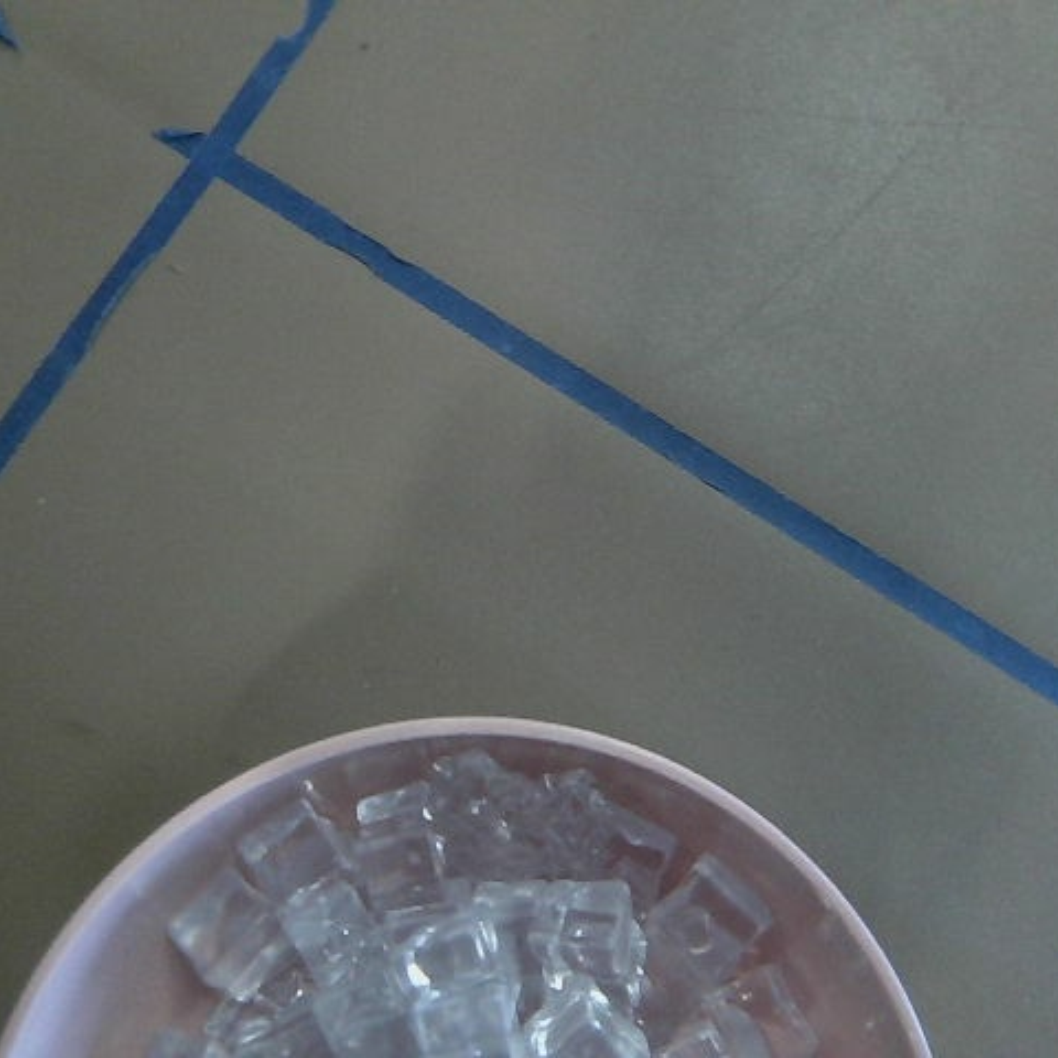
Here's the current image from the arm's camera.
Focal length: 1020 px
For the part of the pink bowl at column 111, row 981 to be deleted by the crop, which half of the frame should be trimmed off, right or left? left
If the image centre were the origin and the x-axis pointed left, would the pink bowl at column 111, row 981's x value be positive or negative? positive
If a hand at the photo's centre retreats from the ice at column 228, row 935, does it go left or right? right
